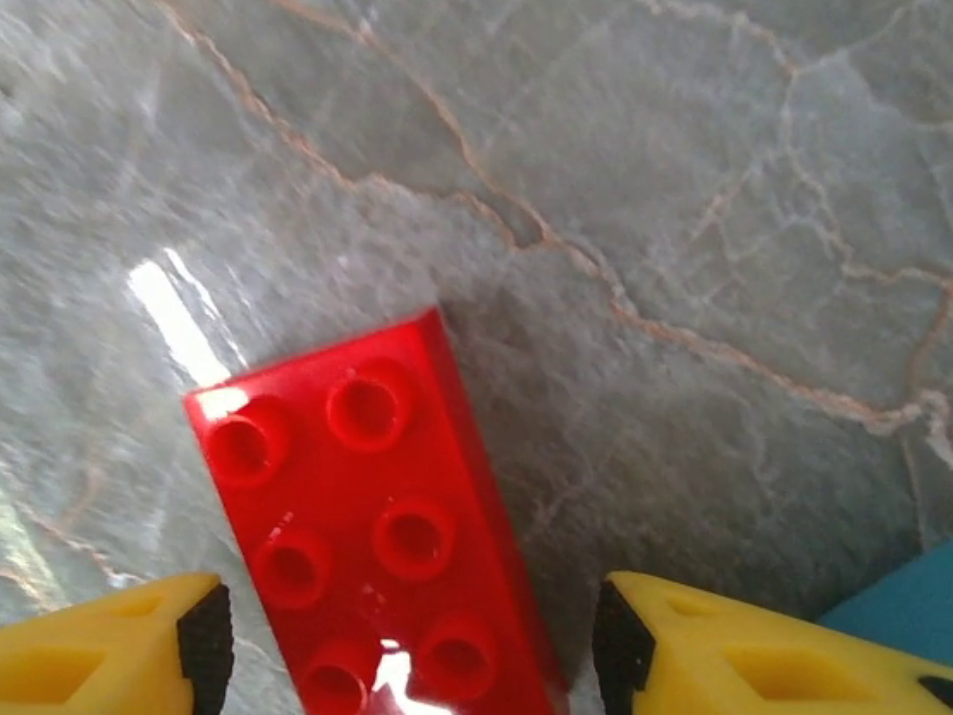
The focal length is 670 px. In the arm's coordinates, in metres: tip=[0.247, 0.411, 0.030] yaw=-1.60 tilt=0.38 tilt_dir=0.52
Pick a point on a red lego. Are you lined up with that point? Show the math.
Red lego: pixel (384, 562)
Spot straight below the gripper: (412, 602)
Offset right in the image ≈ -0.001 m
Offset up in the image ≈ 0.012 m
Image right, in the arm's axes = (cos(yaw), sin(yaw)) = (cos(-1.60), sin(-1.60)) = (-0.029, -1.000)
Image up, in the arm's axes = (-sin(yaw), cos(yaw)) = (1.000, -0.029)
Move = offset right × image right + offset up × image up = -0.001 × (-0.029, -1.000) + 0.012 × (1.000, -0.029) = (0.012, 0.001) m
Goal = tip + move = (0.247, 0.411) + (0.012, 0.001) = (0.259, 0.412) m
Length of the move = √(0.012² + 0.001²) = 0.012 m
Lined up (within 0.02 m)? 0.012 < 0.02, so yes
